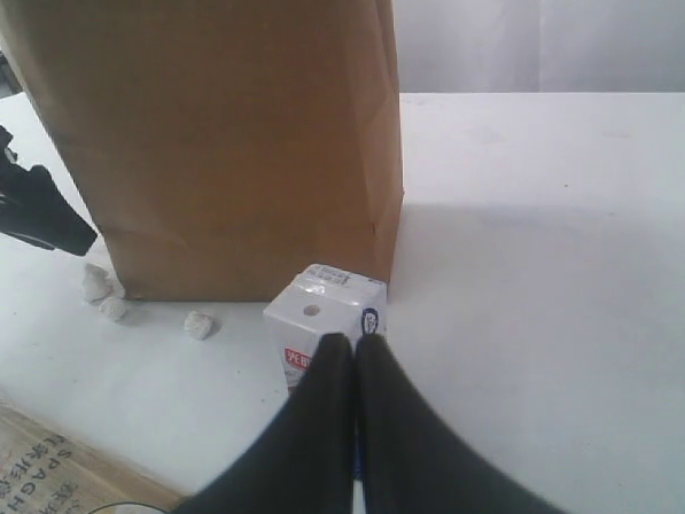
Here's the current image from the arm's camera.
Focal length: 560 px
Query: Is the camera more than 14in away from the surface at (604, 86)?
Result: yep
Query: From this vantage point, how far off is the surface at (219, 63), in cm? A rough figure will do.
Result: 28cm
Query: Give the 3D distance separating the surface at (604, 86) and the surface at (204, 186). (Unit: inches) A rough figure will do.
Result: 24in
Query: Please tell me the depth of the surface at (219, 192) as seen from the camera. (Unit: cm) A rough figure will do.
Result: 34cm
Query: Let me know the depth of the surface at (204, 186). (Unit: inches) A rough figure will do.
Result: 13in
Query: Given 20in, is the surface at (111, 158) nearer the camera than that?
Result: yep
